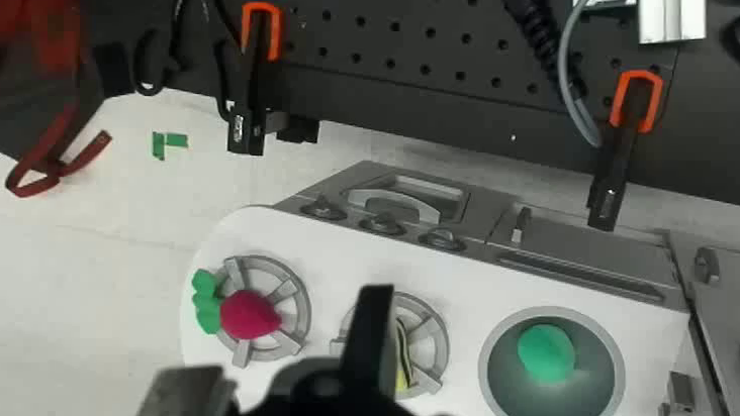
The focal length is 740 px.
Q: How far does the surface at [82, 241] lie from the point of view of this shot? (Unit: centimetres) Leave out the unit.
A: 162.2
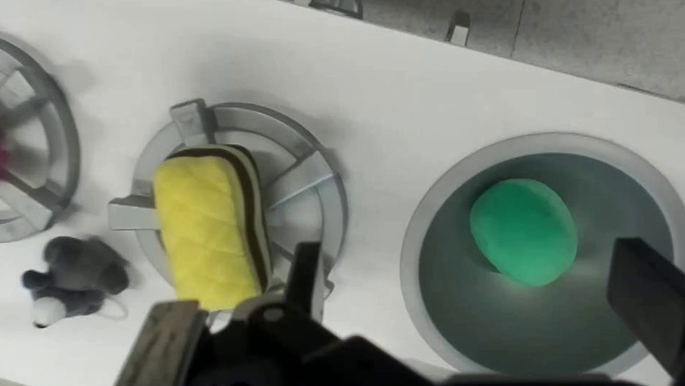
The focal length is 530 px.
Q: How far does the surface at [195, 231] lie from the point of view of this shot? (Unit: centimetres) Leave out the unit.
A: 26.4
